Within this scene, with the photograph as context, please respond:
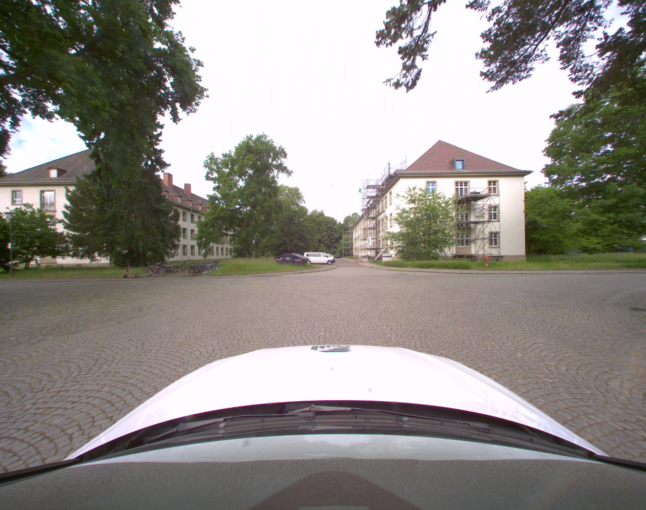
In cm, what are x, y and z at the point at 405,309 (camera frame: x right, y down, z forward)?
(208, 149, 649)

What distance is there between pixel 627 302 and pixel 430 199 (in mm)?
21219

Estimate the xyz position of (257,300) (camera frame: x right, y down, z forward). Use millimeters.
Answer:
(-2391, 1581, 8240)

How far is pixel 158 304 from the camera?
798 cm

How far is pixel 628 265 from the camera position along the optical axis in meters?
19.6

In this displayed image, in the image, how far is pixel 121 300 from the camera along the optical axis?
909cm

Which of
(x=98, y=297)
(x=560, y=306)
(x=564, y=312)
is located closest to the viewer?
(x=564, y=312)

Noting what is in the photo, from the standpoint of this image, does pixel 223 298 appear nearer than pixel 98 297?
Yes

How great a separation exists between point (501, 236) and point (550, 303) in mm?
30370

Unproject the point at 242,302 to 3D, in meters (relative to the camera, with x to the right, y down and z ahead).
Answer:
(-2.80, 1.58, 7.96)

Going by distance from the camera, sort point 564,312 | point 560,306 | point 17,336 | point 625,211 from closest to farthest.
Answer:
point 17,336 < point 564,312 < point 560,306 < point 625,211

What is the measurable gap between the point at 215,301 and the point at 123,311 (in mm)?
2508

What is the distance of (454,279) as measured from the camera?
44.6 ft

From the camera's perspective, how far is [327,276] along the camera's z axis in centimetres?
1600

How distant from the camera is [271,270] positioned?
2265 cm

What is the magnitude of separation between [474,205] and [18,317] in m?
39.2

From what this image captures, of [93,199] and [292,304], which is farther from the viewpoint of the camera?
[93,199]

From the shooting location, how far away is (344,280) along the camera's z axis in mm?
13642

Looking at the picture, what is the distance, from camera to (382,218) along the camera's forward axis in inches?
1730

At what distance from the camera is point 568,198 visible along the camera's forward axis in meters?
22.1

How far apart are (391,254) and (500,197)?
53.9ft

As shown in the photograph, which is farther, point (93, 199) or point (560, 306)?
point (93, 199)

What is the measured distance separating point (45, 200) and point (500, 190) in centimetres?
6286
